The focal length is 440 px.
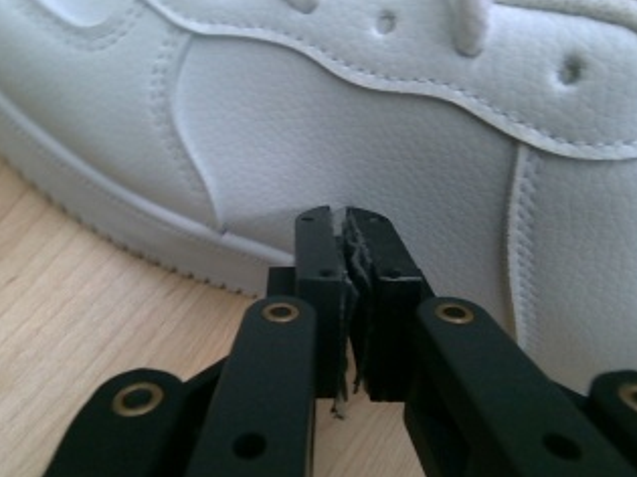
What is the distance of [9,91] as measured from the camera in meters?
0.11

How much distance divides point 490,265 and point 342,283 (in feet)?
0.14

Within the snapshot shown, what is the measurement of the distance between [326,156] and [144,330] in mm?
72

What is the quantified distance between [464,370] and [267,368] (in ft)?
0.09

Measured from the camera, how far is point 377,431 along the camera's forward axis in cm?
13.6

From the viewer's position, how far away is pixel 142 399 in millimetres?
59

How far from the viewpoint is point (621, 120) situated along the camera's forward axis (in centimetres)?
8.9

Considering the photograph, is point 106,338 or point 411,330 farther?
point 106,338

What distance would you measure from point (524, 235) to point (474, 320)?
3.6 cm

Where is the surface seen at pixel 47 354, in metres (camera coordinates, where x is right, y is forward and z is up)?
(-0.073, 0.113, -0.031)

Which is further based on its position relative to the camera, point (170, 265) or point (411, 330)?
point (170, 265)

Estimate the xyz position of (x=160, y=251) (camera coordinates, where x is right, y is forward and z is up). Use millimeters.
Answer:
(-47, 128, -4)

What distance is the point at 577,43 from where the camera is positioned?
86 millimetres

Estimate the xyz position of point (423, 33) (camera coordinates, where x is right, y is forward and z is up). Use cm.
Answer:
(2.1, 9.1, 4.2)

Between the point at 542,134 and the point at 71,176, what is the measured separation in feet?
0.39

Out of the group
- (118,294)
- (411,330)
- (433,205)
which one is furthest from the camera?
(118,294)

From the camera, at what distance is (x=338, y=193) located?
10.7 cm

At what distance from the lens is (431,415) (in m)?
0.08

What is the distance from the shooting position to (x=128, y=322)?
4.86 inches

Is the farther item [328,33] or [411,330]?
[328,33]

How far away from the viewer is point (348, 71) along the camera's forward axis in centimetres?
9.8

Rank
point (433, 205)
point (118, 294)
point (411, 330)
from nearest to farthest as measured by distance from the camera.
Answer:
point (411, 330)
point (433, 205)
point (118, 294)

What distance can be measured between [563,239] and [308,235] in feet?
0.18
